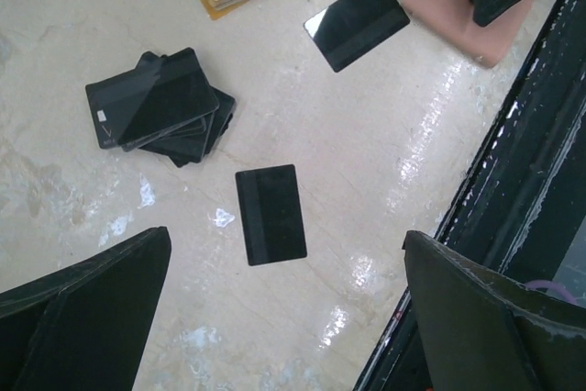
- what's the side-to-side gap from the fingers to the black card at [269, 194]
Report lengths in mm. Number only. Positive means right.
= -25
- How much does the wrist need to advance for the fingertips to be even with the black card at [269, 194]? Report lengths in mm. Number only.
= 141
